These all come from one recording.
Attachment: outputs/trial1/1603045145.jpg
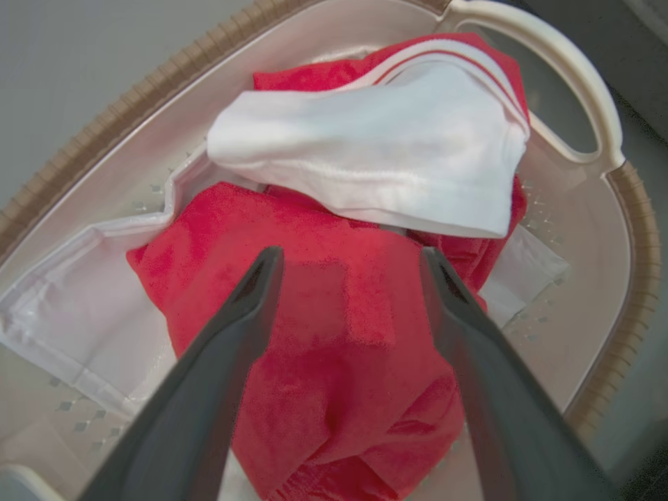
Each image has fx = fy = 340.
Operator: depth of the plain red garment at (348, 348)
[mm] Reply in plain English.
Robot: The estimated depth of the plain red garment at (348, 348) from the camera is 138 millimetres.
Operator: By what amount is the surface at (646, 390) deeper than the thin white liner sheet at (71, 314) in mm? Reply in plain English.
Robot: Along the depth axis, the surface at (646, 390) lies beyond the thin white liner sheet at (71, 314) by 150 millimetres.
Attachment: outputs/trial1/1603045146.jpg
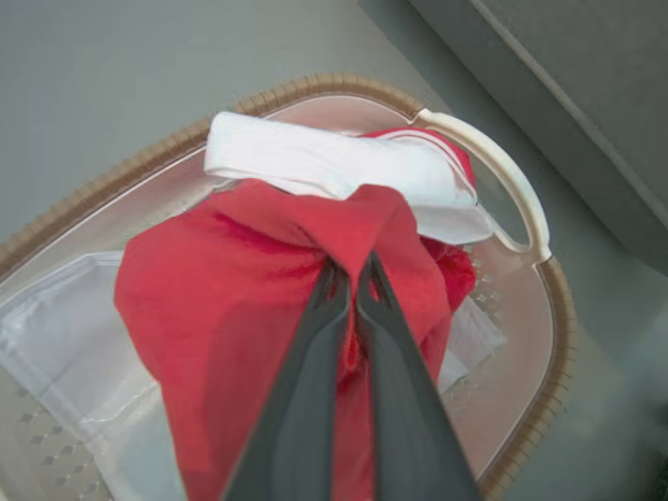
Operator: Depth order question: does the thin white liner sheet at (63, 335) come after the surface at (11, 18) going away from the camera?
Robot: nope
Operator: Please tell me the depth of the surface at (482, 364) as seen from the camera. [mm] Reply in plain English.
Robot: Judging by eye, the surface at (482, 364) is 238 millimetres from the camera.
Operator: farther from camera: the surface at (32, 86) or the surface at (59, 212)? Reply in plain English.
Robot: Given the surface at (32, 86) and the surface at (59, 212), the farther one from the lens is the surface at (32, 86).
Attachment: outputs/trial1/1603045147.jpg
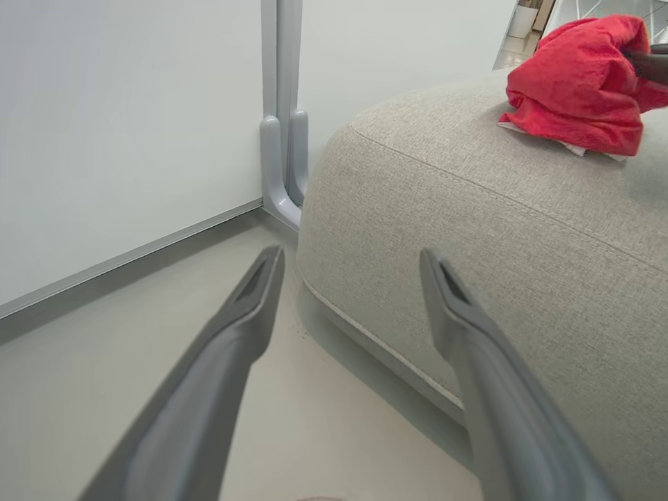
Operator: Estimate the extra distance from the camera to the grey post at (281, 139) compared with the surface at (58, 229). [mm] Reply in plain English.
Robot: Relative to the camera, the grey post at (281, 139) is deeper than the surface at (58, 229) by 204 millimetres.
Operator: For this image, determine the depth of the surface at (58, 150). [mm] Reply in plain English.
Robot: The z-distance from the camera to the surface at (58, 150) is 381 millimetres.
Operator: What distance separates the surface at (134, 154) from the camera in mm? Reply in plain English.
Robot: The surface at (134, 154) is at a depth of 447 millimetres.
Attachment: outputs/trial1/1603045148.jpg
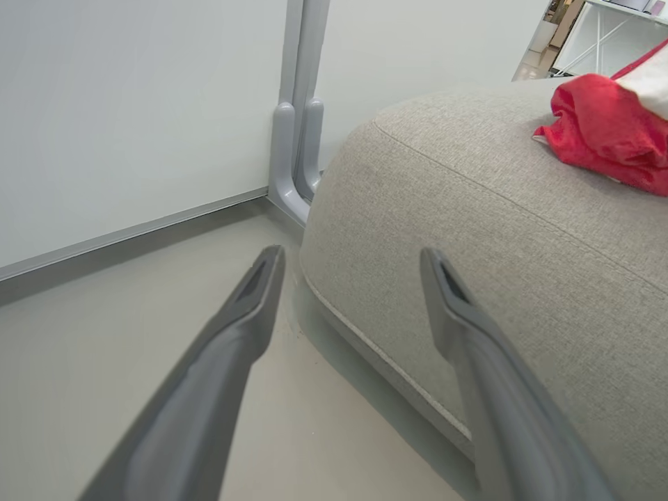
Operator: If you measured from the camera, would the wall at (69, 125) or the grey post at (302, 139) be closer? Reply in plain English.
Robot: From the camera's viewpoint, the closer of the wall at (69, 125) and the grey post at (302, 139) is the wall.
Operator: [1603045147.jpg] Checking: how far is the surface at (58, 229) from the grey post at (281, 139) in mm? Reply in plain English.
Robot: The direct distance between the surface at (58, 229) and the grey post at (281, 139) works out to 372 millimetres.
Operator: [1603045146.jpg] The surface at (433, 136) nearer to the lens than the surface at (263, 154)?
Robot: nope
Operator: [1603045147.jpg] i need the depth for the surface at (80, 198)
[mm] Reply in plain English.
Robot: The distance between the lens and the surface at (80, 198) is 426 millimetres.
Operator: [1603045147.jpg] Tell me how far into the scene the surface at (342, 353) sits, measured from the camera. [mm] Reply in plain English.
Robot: The surface at (342, 353) has a depth from the camera of 514 millimetres.
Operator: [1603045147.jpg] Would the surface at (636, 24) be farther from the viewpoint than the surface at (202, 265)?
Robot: nope
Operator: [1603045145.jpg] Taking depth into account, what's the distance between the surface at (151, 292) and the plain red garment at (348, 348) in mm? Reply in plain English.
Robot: Between the surface at (151, 292) and the plain red garment at (348, 348), the distance is 108 millimetres.
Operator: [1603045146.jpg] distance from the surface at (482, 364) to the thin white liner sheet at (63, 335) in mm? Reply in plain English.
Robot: The segment joining the surface at (482, 364) and the thin white liner sheet at (63, 335) has a length of 259 millimetres.
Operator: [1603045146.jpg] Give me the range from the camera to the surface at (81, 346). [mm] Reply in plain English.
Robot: The camera sees the surface at (81, 346) at a depth of 193 millimetres.
